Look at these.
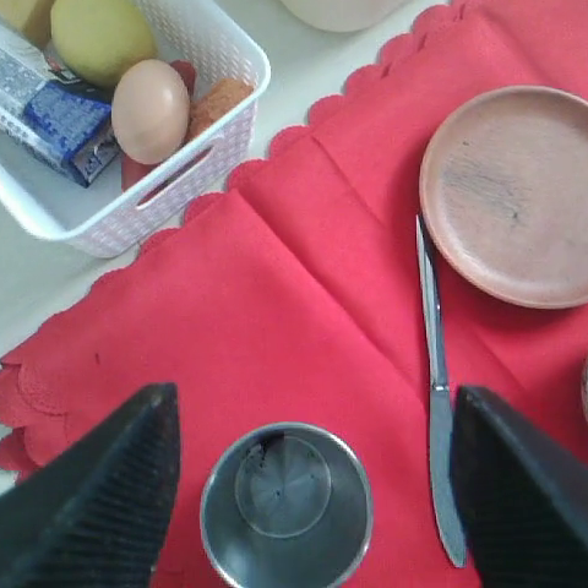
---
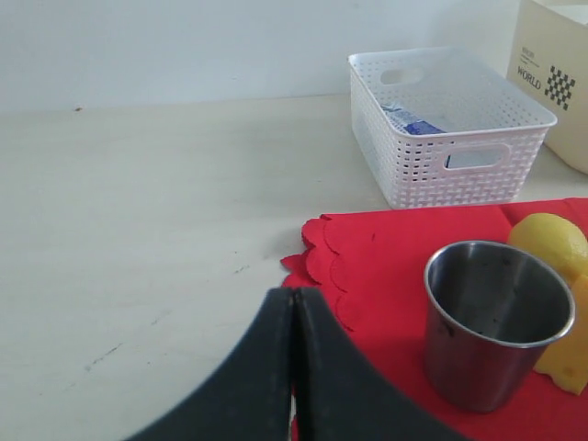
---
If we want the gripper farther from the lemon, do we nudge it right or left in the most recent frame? left
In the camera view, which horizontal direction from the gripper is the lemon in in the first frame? left
